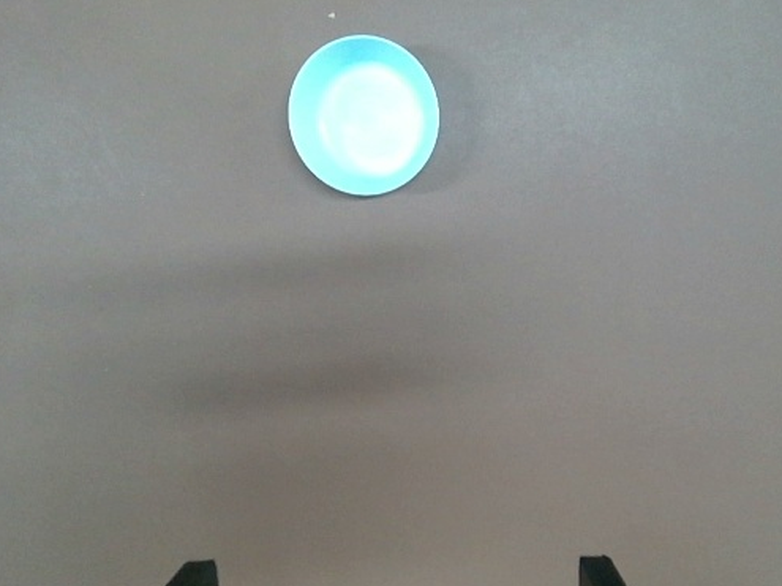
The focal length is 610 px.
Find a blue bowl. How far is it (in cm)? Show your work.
Location: (364, 116)
Edges: (364, 35), (364, 196)
Apparent span = 196 − 35 = 161 px
Physical span ≈ 12.7 cm
Distance = focal length × physical span ÷ apparent span = 610 × 12.7 ÷ 161 = 48.1 cm
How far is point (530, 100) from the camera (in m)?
0.514
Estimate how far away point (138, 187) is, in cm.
53.9
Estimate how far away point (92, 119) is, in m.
0.525
